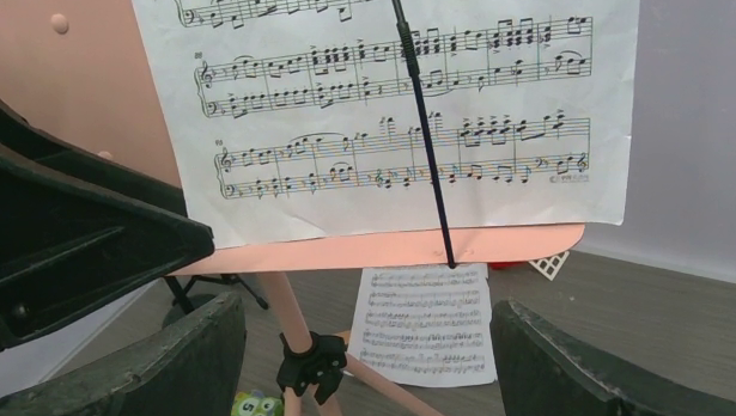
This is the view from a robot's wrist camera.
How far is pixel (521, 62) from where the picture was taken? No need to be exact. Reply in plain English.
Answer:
Along the camera's viewing axis, pixel (521, 62) is 9 in out.
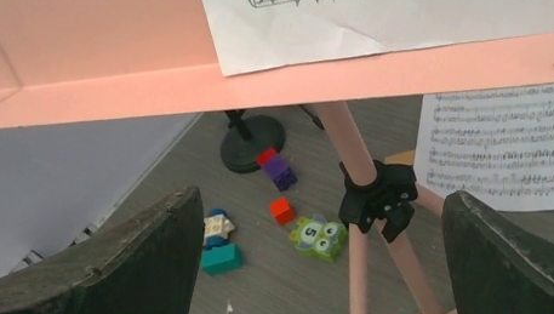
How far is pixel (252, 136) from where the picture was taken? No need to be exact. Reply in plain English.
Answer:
Along the camera's viewing axis, pixel (252, 136) is 34 in out.
